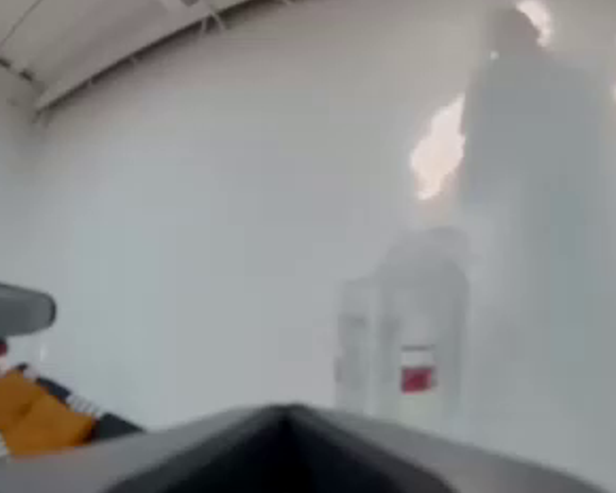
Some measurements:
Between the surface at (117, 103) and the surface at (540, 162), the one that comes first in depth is the surface at (540, 162).
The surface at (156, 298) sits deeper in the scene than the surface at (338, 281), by 279 mm.
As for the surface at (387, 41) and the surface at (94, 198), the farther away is the surface at (94, 198).
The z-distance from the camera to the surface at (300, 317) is 1012 mm.
